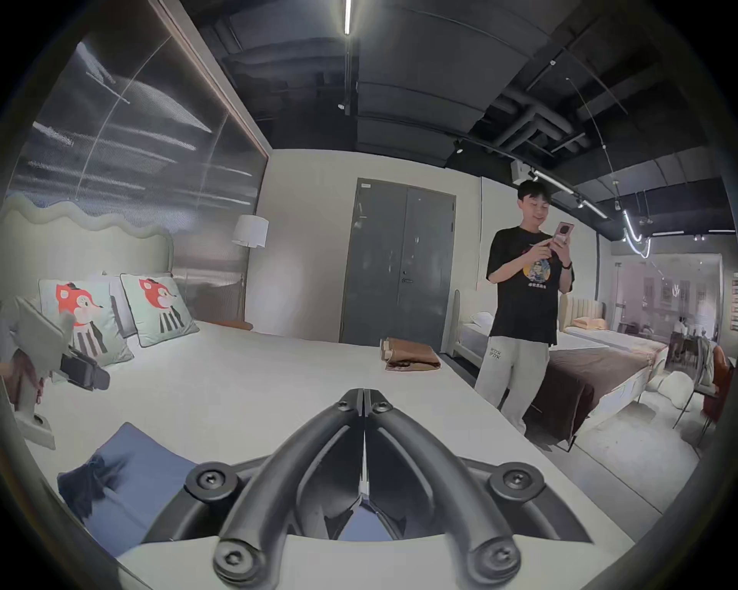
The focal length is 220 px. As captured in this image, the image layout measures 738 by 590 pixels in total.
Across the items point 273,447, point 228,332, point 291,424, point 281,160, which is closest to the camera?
point 273,447

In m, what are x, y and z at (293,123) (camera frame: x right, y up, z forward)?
(-1.203, 2.744, 2.617)

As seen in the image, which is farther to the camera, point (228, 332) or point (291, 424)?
point (228, 332)

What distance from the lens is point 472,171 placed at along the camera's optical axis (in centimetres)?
288.4

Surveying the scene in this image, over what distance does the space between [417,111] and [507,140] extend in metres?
1.96

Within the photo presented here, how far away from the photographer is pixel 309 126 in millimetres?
2638

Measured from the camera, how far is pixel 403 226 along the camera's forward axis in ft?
9.35

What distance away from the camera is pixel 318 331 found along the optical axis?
9.380 ft

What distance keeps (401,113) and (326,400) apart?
2.68 metres

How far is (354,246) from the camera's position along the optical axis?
2.83 meters

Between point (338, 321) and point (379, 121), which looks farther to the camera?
point (338, 321)

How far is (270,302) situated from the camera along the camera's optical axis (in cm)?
276.9

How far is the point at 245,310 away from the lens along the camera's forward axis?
2.75 m

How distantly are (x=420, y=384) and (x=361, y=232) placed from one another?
2349 mm

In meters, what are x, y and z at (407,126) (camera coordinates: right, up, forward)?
(0.449, 1.999, 2.040)

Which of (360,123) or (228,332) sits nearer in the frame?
(228,332)

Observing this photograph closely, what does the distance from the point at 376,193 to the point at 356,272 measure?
114.4cm

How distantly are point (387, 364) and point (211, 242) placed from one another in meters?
2.08

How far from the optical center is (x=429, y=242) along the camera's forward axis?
2890mm

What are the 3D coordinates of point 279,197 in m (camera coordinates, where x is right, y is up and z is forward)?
(-1.250, 1.385, 2.698)

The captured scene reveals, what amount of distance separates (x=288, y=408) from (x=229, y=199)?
2.44 meters

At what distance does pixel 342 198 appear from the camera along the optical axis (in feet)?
9.06

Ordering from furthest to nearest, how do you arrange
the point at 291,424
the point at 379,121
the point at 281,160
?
1. the point at 281,160
2. the point at 379,121
3. the point at 291,424
